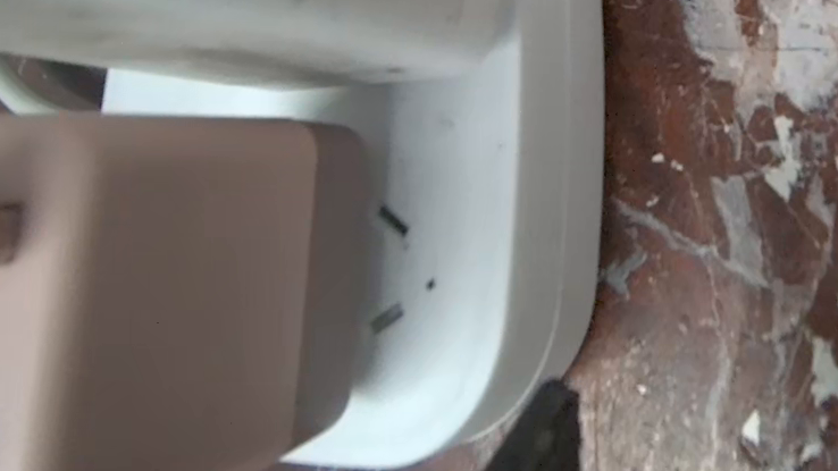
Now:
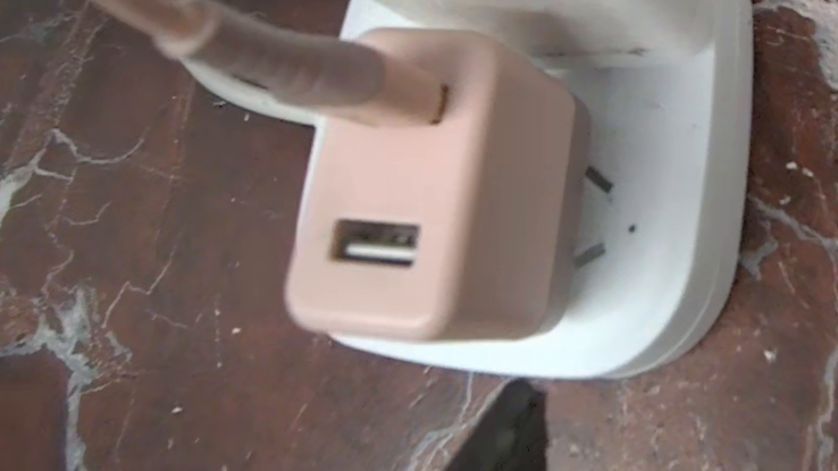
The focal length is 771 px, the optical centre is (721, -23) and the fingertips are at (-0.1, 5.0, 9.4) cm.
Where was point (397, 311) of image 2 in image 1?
out of view
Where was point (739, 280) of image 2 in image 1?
[603, 303]
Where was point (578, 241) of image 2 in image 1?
[372, 302]
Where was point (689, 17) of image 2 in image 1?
[450, 19]
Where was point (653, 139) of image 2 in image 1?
[449, 166]
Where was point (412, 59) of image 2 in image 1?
out of view
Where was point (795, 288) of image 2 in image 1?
[669, 308]
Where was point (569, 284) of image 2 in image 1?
[364, 357]
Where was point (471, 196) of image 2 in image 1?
[61, 363]
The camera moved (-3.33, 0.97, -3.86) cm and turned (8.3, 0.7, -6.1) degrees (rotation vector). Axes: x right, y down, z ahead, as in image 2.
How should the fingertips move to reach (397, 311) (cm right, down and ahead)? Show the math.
In image 1: out of view, so can't triangulate
Depth by eye ~ 10.1 cm
Right of the camera ~ -4.2 cm
Down from the camera ~ 4.1 cm
Offset = (right, down, depth) - fingertips = (-4.2, 4.1, 10.1) - (-0.1, 5.0, 9.4) = (-4.1, -0.9, 0.7) cm
Between the fingers? maybe
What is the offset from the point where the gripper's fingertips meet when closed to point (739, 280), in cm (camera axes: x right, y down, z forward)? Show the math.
In image 1: (603, 303)
Lens distortion: small
With the camera's turn undone = (603, 303) rotated by (-8.3, -0.7, 6.1) degrees = (541, 428)
Disparity in x = 541 - 739 = -198 px
Pixels from centre = 541 - 721 = -180 px
Depth = (focal length * move right - pixels from centre * move ahead) / disparity = (771 * (-3.33) - (-180) * (-3.86)) / (-198) = (-2567.43 - 694.8) / (-198) = -3262.23 / (-198) = 16.5 cm
Right of the camera ~ 0.4 cm
Down from the camera ~ 6.1 cm
Offset = (right, down, depth) - fingertips = (0.4, 6.1, 16.5) - (-0.1, 5.0, 9.4) = (0.5, 1.1, 7.1) cm
Between the fingers? no
